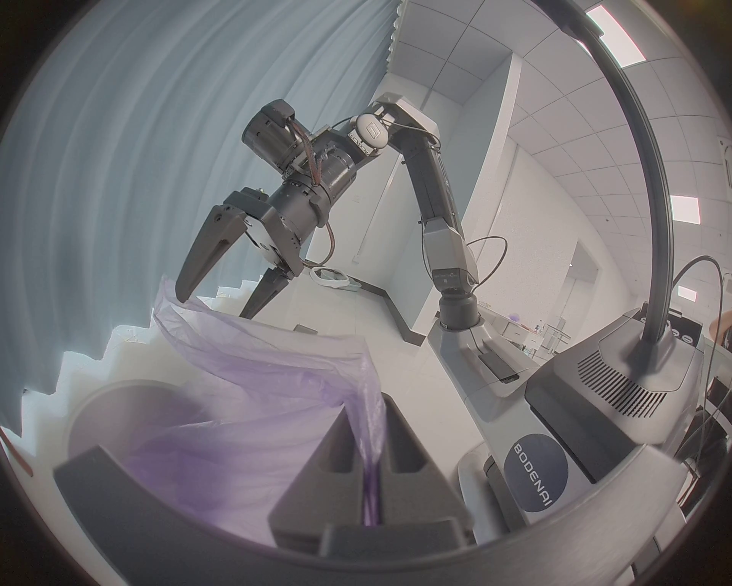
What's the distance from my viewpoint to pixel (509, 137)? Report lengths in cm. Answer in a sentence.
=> Seen from the camera, pixel (509, 137) lies at a depth of 177 centimetres.
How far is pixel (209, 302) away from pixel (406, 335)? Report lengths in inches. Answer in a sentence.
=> Measured in 3D, the distance from pixel (209, 302) to pixel (406, 335) is 47 inches.
